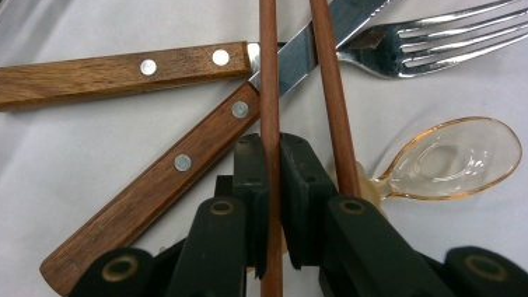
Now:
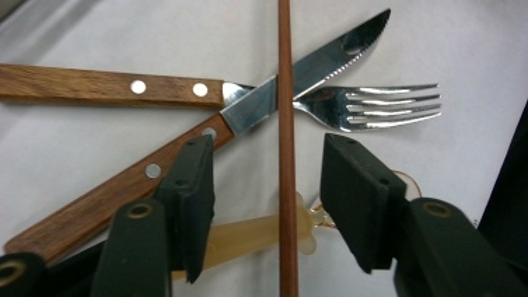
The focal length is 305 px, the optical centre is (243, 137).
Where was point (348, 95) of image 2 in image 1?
[401, 33]
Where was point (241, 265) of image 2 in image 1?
hidden
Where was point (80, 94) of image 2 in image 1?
[85, 87]
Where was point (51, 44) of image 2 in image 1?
[44, 36]
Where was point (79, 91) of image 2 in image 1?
[83, 85]
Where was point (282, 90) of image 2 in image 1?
[320, 40]
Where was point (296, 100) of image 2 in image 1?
[338, 49]
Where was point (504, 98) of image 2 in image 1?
out of view
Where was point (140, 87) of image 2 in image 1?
[151, 67]
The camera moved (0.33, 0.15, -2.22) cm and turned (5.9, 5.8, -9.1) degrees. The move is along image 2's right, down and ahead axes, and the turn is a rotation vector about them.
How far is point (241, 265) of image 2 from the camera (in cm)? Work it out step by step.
In image 1: hidden, so can't triangulate
Depth ≈ 13.3 cm
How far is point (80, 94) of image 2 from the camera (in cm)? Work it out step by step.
In image 1: (85, 87)
Lens distortion: small
With the camera's turn undone = (85, 87) rotated by (-5.9, -5.8, 9.1) degrees = (55, 89)
Shift in x = 55 - 80 = -25 px
Pixels from centre = 55 - 243 = -188 px
Depth = (focal length * move right - pixels from centre * move ahead) / shift = (305 * 0.33 - (-188) * (-2.22)) / (-25) = (100.65 - 417.36) / (-25) = -316.71 / (-25) = 12.7 cm
